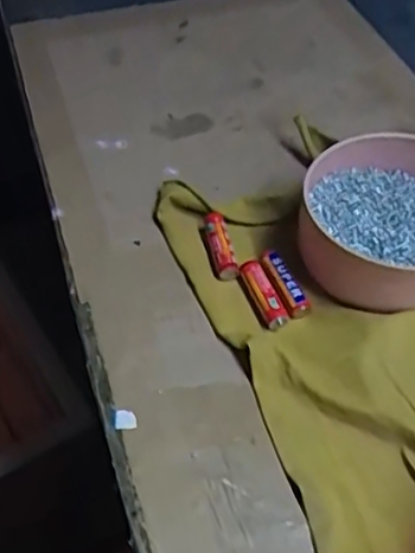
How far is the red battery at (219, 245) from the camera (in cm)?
43.7
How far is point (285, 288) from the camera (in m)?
0.412
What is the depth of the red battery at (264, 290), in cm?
41.3
